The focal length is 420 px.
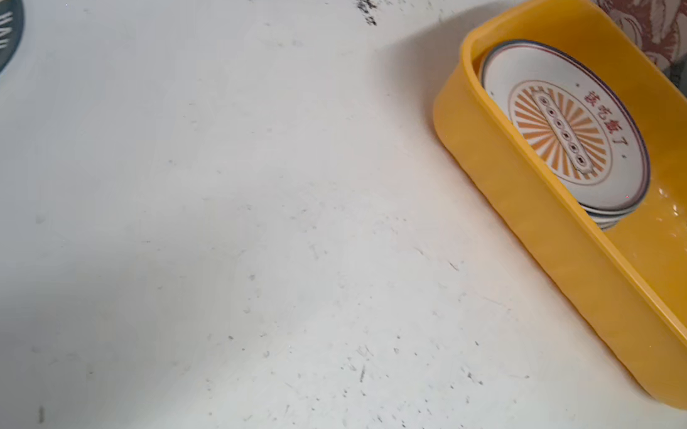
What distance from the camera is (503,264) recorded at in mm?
377

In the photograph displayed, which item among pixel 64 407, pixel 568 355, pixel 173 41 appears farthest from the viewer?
pixel 568 355

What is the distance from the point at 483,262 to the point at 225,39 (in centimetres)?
28.0

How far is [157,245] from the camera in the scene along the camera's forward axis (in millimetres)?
261

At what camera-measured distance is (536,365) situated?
1.130 feet

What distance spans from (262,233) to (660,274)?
0.402 metres

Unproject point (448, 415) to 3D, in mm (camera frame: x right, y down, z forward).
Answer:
(71, 131, 294)

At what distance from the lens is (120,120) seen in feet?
0.948

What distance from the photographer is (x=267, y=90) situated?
355mm

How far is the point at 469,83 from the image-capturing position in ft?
1.140

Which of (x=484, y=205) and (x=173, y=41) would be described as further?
(x=484, y=205)

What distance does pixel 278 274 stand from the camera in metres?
0.287

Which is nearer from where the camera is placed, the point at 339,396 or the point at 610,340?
the point at 339,396

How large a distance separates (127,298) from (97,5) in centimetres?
22.6

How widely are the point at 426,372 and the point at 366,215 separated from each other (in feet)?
0.389

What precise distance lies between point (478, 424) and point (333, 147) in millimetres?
224

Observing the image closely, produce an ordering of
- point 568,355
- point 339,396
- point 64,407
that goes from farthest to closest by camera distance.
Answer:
point 568,355, point 339,396, point 64,407

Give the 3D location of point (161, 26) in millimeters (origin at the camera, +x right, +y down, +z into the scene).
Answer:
(-150, -142, 340)

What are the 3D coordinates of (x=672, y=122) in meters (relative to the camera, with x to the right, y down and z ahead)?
(0.331, -0.085, 0.481)

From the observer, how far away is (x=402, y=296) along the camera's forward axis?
12.65 inches

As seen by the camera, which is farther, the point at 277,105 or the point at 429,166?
the point at 429,166

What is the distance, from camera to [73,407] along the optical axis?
203 millimetres

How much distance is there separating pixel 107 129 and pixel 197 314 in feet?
0.456
